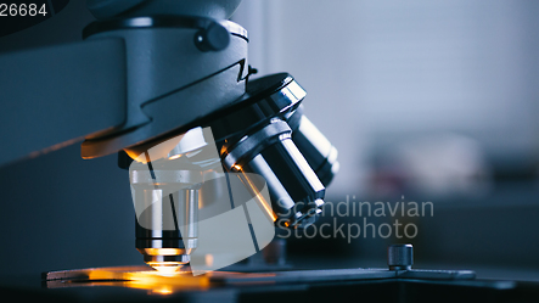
[request] Could you tell me the width of the metal objective lens barrel @ (278,172), in mm?
[reply] 21 millimetres
[request] Work out how long the metal objective lens barrel @ (278,172) is. (Unit: mm)
[reply] 39 millimetres
